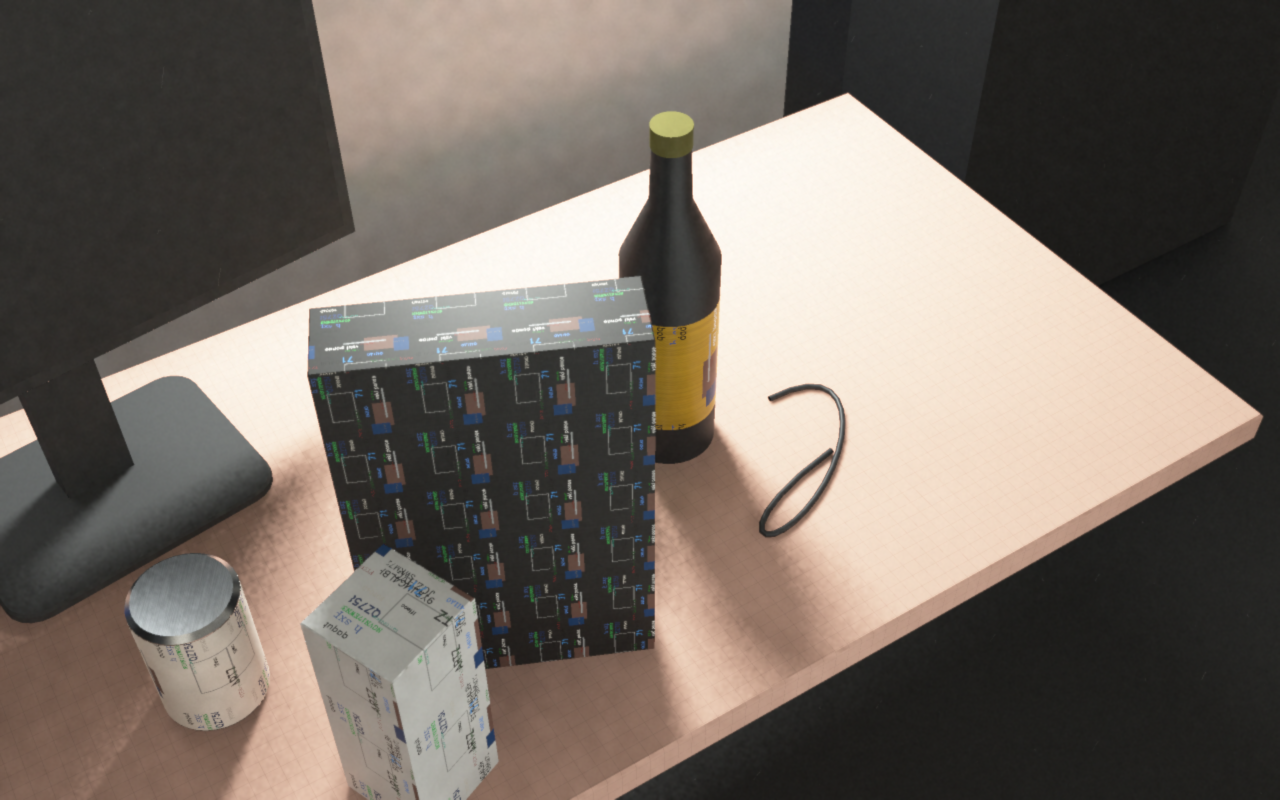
The estimated distance from the bottle seen at [677, 292] to the spot at [55, 607] is 50.9 centimeters.
A string stretched from the box seen at [503, 454] to the can seen at [198, 640] would measure 23.7 centimeters.
The box seen at [503, 454] has a depth from the camera of 86.8 centimeters.
Depth-wise, of the spot at [1089, 419] and the bottle seen at [677, 292], the nearer is the bottle seen at [677, 292].
Of the spot at [283, 387] and the spot at [55, 607], nearest the camera position is the spot at [55, 607].
The distance separating the spot at [832, 459] and the spot at [1171, 305] is roughly 151.6 centimeters.
In camera coordinates, the can seen at [198, 640] has a depth of 91.7 centimeters.
In this image, the depth of the spot at [12, 47] is roughly 88.3 centimeters.
